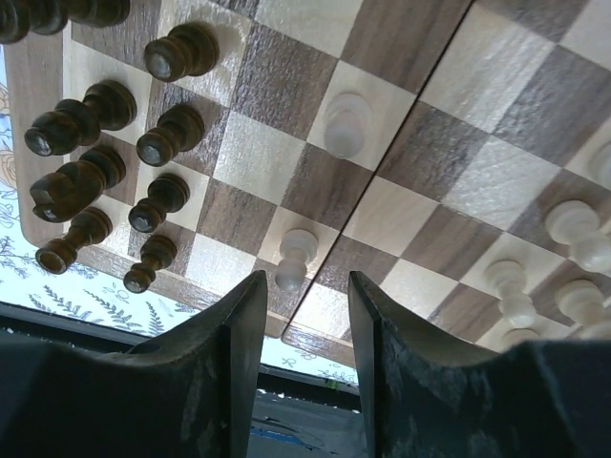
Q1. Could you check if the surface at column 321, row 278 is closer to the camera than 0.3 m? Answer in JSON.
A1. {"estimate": true}

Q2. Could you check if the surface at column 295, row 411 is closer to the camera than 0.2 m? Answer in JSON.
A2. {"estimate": false}

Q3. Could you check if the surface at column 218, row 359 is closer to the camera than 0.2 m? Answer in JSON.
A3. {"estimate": true}

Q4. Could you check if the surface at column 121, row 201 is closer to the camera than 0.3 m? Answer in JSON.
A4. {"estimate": true}

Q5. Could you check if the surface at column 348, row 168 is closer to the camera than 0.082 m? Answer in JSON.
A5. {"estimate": false}

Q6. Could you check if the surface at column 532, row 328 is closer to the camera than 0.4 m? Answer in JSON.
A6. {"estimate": true}

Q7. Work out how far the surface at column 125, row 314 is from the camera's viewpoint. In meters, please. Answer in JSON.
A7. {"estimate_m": 0.253}

